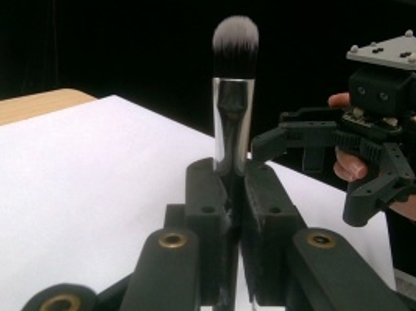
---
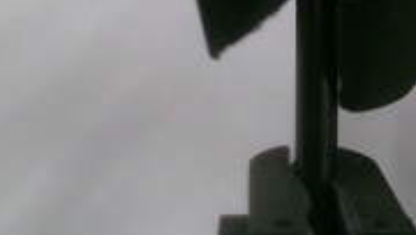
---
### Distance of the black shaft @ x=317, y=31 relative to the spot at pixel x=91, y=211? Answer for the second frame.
~5.9 inches

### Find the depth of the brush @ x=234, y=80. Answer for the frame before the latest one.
~3.3 inches

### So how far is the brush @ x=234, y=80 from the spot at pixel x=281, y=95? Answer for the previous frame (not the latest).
~43.9 inches

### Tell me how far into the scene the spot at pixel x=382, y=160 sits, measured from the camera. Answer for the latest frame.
~10.9 inches

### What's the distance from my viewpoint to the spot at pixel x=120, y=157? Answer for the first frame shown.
~17.4 inches

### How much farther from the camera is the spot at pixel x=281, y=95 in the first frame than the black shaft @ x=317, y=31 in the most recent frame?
42.0 inches

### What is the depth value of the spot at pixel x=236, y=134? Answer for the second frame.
~10.6 inches

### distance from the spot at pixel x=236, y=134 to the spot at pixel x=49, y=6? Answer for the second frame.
~5.8 inches

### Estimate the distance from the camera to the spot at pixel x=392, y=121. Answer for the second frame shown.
~12.1 inches

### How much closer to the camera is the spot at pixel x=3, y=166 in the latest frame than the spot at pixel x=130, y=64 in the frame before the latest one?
44.7 inches

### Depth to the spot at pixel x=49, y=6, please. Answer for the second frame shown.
~12.9 inches

